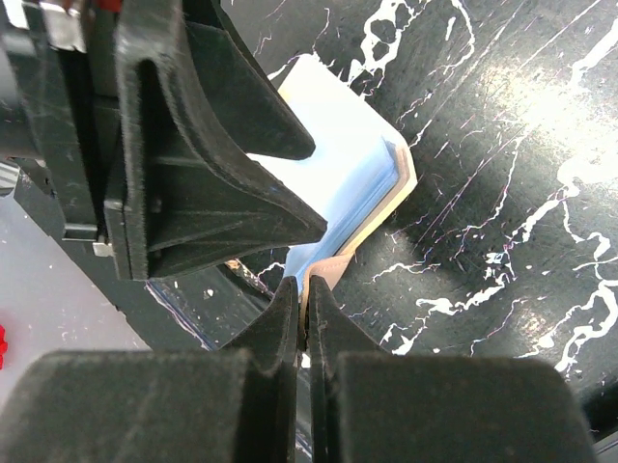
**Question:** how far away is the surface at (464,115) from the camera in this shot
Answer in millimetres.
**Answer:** Close to 203 millimetres.

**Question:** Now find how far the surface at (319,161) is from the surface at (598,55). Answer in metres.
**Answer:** Roughly 0.148 metres in a straight line.

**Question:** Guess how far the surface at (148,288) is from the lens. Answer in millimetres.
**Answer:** Approximately 334 millimetres.

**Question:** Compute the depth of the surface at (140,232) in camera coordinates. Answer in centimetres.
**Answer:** Estimated at 11.8 centimetres.

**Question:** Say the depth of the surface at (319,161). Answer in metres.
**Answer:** I'd say 0.237 metres.

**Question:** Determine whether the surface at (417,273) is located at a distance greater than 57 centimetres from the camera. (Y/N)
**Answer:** N.

